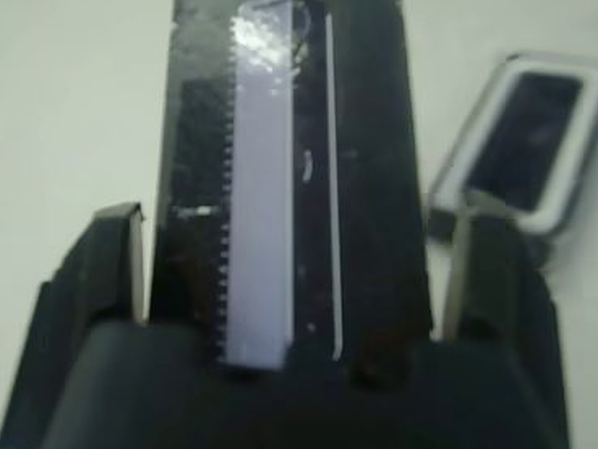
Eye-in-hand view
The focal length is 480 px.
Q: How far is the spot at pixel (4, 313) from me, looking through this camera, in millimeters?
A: The spot at pixel (4, 313) sits about 207 mm away.
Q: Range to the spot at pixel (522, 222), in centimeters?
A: Close to 17.1 cm.
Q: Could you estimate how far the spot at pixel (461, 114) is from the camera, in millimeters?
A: Roughly 246 mm from the viewpoint.
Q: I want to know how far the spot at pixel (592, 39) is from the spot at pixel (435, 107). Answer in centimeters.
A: They're about 9.8 cm apart.
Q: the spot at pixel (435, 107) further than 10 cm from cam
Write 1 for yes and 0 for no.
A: 1
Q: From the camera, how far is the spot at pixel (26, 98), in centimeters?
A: About 32.7 cm.
